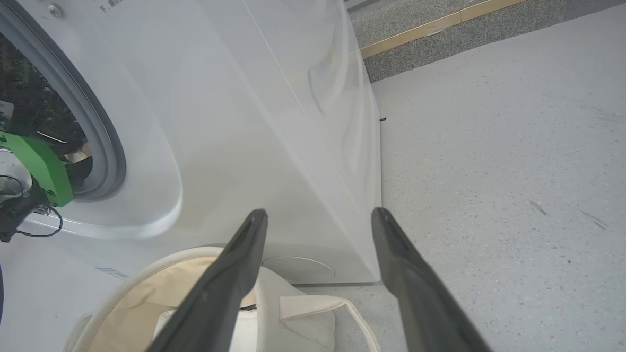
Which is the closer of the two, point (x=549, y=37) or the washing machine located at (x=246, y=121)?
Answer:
The washing machine located at (x=246, y=121).
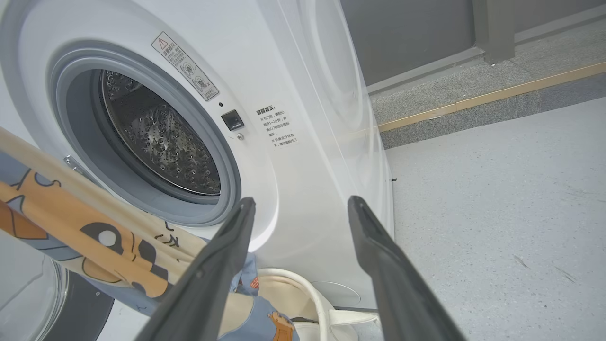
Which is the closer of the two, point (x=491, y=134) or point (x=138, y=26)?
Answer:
Point (x=138, y=26).
